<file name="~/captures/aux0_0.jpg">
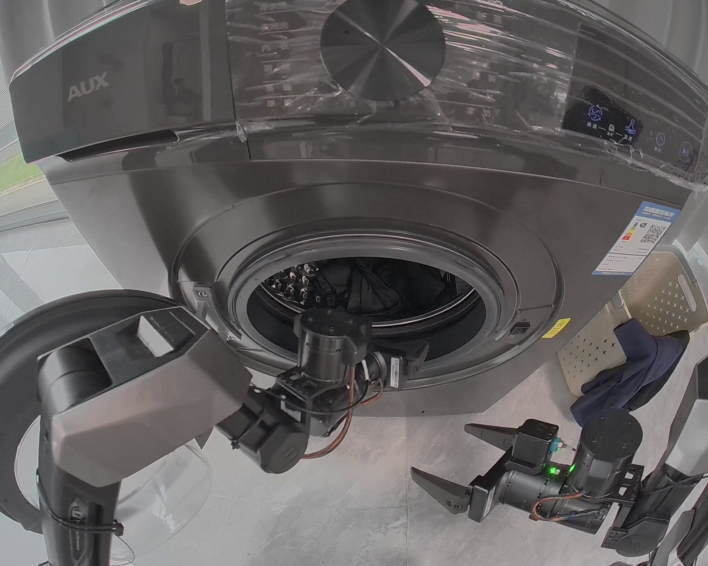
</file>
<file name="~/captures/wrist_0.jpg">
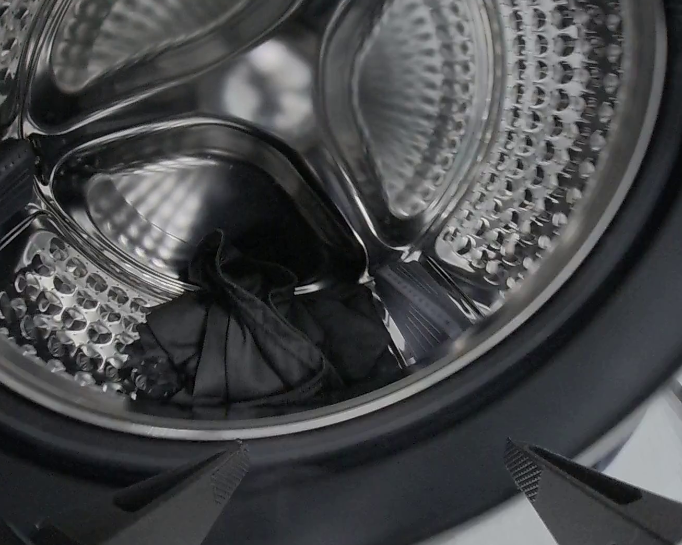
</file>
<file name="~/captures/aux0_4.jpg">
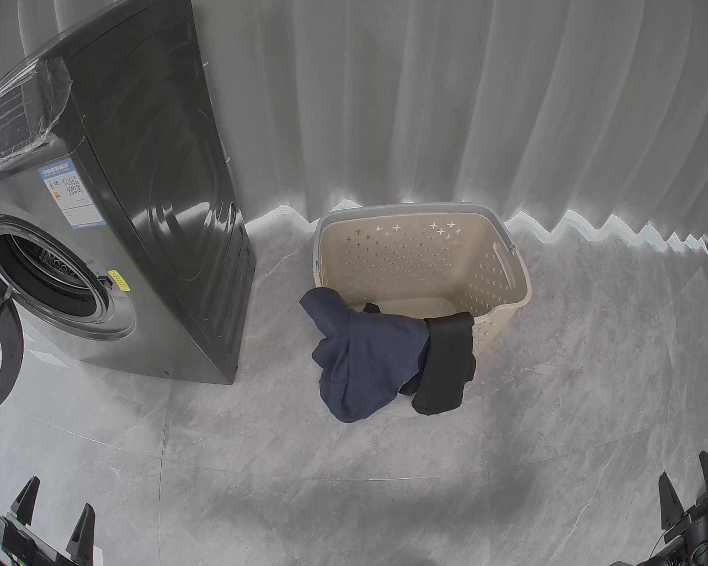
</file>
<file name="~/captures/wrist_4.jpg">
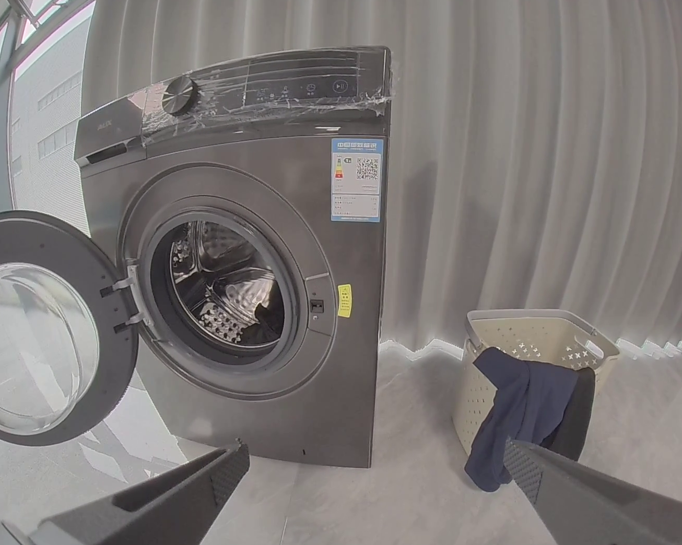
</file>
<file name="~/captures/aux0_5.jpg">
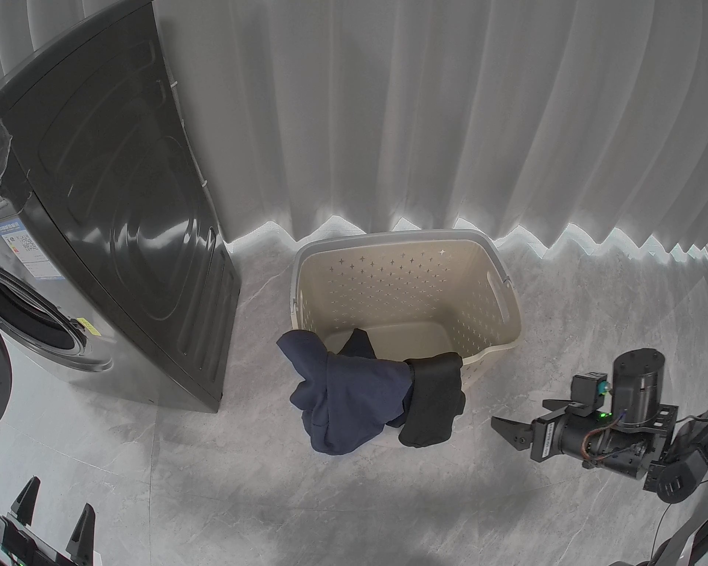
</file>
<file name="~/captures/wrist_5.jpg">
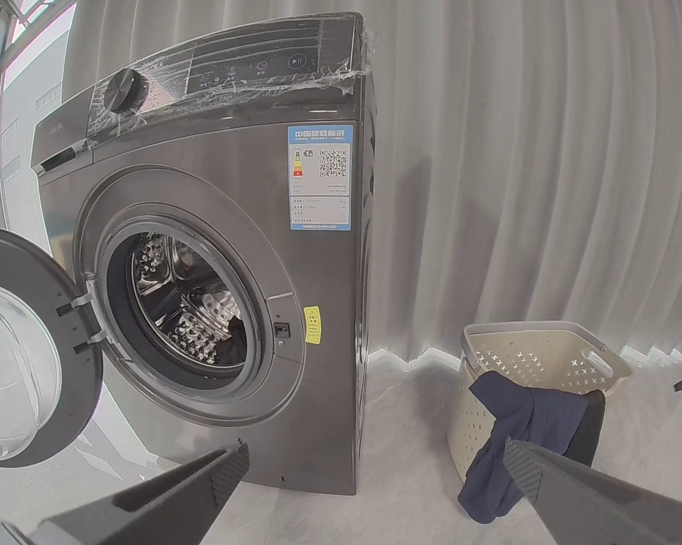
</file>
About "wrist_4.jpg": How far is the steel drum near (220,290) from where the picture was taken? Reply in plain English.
I'd say 81 cm.
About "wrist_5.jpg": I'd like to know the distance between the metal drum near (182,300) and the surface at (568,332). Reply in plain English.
It comes to 108 cm.
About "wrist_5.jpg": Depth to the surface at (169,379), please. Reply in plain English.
Roughly 45 cm from the viewpoint.
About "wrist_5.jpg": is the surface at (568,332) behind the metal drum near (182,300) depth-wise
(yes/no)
no
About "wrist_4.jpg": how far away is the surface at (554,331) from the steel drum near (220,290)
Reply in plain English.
Estimated: 103 cm.
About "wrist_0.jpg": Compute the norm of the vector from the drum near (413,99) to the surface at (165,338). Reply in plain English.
~33 cm
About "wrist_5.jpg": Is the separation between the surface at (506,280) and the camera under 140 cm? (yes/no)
yes
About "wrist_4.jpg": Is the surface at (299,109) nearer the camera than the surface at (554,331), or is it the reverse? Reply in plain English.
The surface at (299,109) is nearer.
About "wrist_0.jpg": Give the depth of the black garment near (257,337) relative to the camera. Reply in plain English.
Its depth is about 19 cm.
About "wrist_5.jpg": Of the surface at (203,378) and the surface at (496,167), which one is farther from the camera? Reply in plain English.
The surface at (496,167), it's more distant.
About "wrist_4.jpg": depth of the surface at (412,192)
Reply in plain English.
Maybe 90 cm.
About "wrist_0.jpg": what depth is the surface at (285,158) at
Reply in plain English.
The depth is 24 cm.
